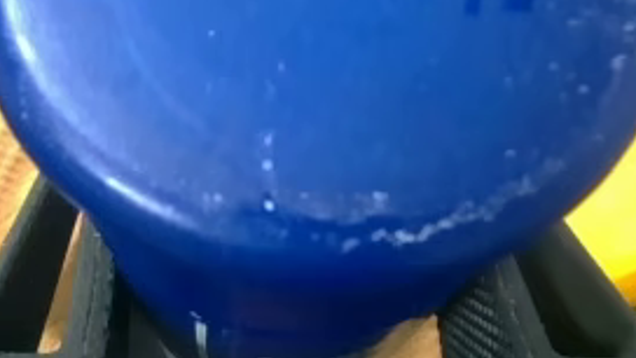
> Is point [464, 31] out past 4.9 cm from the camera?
yes
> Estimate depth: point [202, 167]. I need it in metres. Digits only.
0.063
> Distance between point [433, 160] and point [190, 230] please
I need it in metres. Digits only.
0.021
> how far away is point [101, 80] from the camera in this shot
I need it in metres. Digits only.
0.065
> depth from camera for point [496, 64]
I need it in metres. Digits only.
0.069
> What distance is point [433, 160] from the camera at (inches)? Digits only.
2.6
